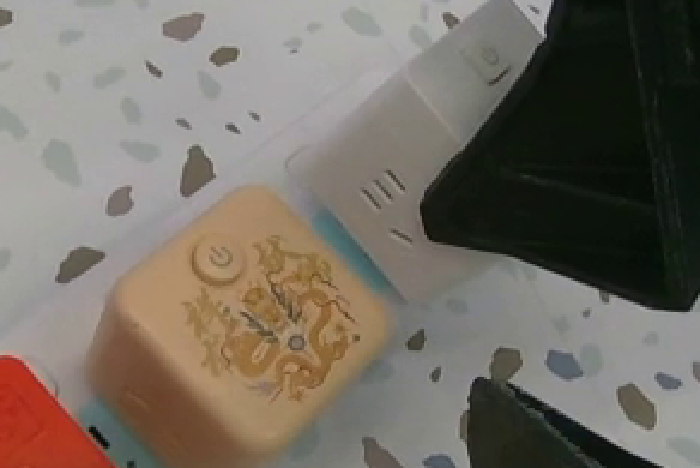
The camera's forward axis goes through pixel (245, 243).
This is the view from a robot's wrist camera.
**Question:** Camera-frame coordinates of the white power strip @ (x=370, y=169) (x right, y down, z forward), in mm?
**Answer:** (35, -21, 263)

